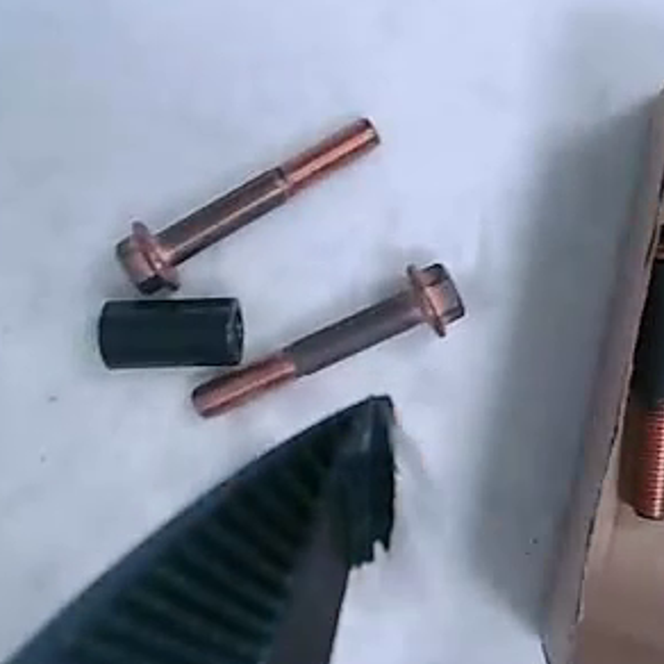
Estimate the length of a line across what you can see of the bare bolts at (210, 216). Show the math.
Actual size ≈ 5.8 cm
Edge pixels: (127, 276), (320, 139)
Size in pixels = √((320 - 127)² + (276 - 139)²) = 237 px
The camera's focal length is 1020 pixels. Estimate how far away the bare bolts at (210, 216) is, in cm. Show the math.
Distance = focal length · actual size / size in pixels = 1020 · 5.8 / 237 = 25.0 cm
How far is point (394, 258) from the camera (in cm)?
26.7
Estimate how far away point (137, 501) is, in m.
0.27
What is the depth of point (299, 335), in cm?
26.6
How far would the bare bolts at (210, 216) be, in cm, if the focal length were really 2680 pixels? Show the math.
Distance = focal length · actual size / size in pixels = 2680 · 5.8 / 237 = 65.6 cm
